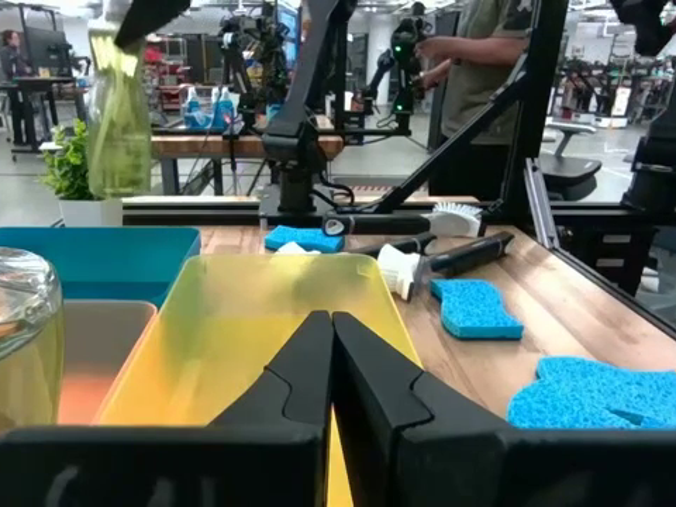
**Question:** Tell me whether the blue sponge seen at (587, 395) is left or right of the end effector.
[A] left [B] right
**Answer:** [B] right

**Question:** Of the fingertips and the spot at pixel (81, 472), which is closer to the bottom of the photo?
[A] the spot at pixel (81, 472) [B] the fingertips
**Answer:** [A] the spot at pixel (81, 472)

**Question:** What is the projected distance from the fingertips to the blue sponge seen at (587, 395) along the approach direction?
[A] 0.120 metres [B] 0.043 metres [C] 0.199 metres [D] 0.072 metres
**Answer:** [C] 0.199 metres

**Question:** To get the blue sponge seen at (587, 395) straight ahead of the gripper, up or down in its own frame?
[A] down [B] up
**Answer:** [A] down

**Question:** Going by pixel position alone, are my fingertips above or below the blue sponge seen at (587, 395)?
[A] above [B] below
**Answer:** [A] above

